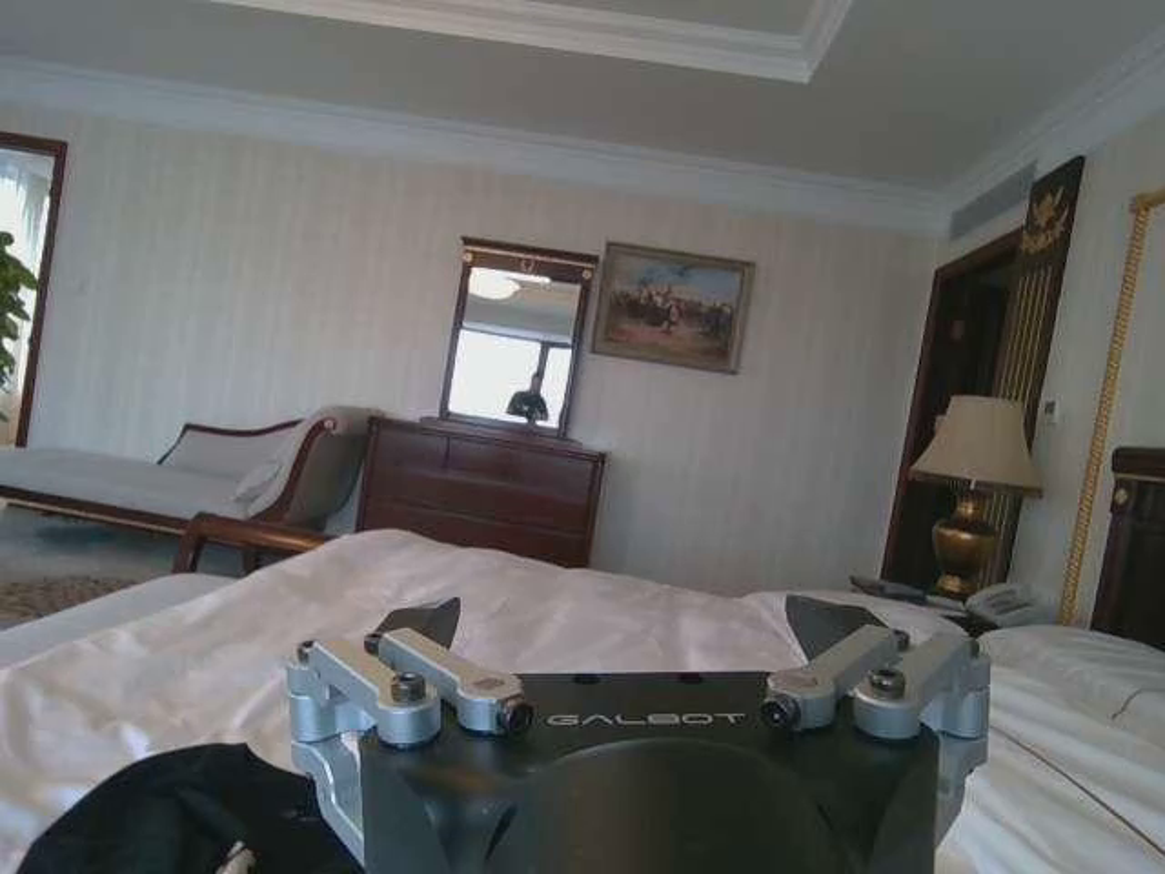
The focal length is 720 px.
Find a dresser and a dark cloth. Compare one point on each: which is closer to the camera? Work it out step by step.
Dresser: at (516, 492), depth ≈ 331.6 cm
Dark cloth: at (172, 814), depth ≈ 58.9 cm
Depths: 58.9 < 331.6
Closer: dark cloth
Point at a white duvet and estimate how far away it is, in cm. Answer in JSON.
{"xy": [188, 674], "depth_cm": 89.6}
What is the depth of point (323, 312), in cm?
378.1
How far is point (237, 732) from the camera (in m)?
0.77
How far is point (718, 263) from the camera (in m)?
3.68
